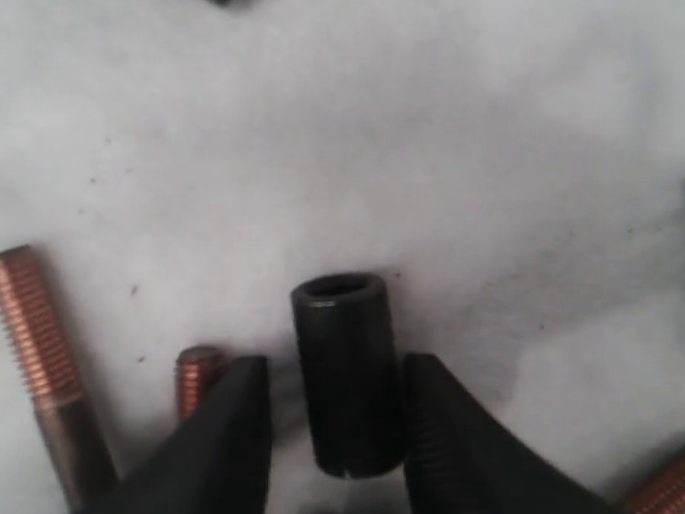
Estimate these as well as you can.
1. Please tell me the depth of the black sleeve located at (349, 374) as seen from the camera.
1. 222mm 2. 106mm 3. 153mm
2
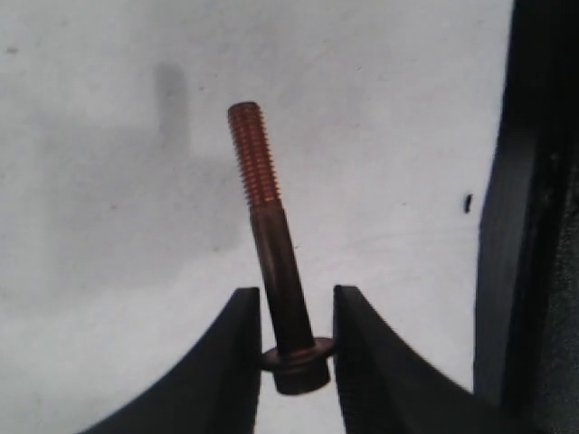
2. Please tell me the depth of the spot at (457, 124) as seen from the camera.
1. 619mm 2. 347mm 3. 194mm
3
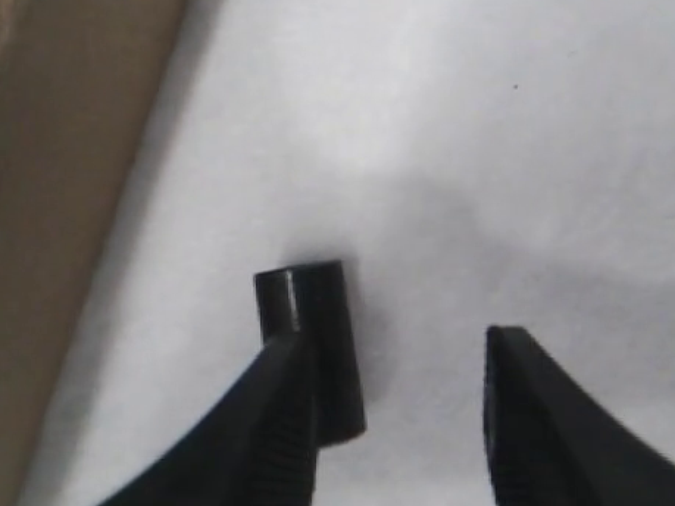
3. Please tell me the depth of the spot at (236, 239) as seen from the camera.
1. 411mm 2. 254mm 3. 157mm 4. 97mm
3
